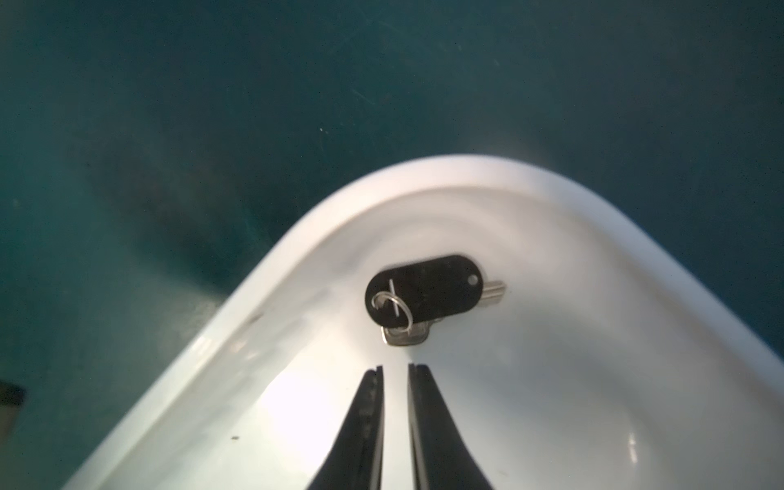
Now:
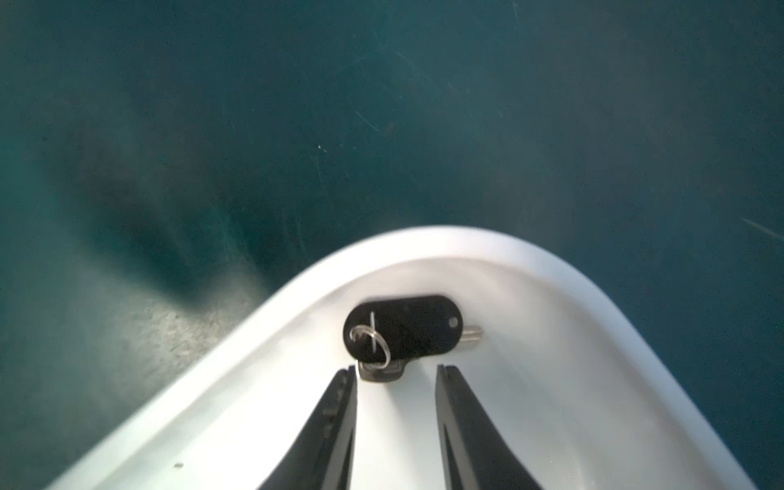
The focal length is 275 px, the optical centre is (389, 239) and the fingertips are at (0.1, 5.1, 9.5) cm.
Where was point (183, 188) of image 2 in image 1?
[206, 189]
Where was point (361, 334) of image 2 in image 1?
[382, 300]
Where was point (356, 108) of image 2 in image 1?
[351, 86]
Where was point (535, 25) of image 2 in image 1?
out of view
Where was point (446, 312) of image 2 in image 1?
[464, 271]
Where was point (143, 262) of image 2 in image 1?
[182, 260]
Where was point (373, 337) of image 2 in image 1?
[394, 301]
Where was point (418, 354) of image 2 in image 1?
[440, 314]
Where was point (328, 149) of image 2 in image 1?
[330, 130]
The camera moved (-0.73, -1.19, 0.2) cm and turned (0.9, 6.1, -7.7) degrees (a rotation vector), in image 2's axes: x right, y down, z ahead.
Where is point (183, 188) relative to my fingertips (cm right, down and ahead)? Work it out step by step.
Match in image 1: (206, 189)
Lens distortion: small
With the camera's turn undone = (206, 189) rotated by (-0.9, -6.1, 7.7) degrees = (170, 162)
Disparity in y = 162 − 188 = -26 px
Pixels from centre = 162 − 239 = -77 px
Depth = (focal length × move down − pixels from centre × move ahead) / disparity = (275 × (-1.19) − (-77) × 0.2) / (-26) = (-327.25 − (-15.4)) / (-26) = -311.85 / (-26) = 12.0 cm
Right of the camera ≈ -9.0 cm
Down from the camera ≈ -2.0 cm
From the fingertips = (right, down, depth) − fingertips = (-9.0, -2.0, 12.0) − (0.1, 5.1, 9.5) = (-9.1, -7.1, 2.5) cm
Would closing now pinch that exact spot? no
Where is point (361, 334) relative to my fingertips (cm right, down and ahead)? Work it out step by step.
Match in image 1: (382, 300)
Lens distortion: small
With the camera's turn undone = (382, 300) rotated by (-0.9, -6.1, 7.7) degrees = (344, 302)
Disparity in y = 302 − 334 = -32 px
Pixels from centre = 302 − 239 = 63 px
Depth = (focal length × move down − pixels from centre × move ahead) / disparity = (275 × (-1.19) − 63 × 0.2) / (-32) = (-327.25 − 12.6) / (-32) = -339.85 / (-32) = 10.6 cm
Right of the camera ≈ -1.1 cm
Down from the camera ≈ 3.4 cm
From the fingertips = (right, down, depth) − fingertips = (-1.1, 3.4, 10.6) − (0.1, 5.1, 9.5) = (-1.2, -1.7, 1.1) cm
Would closing now pinch that exact spot? no
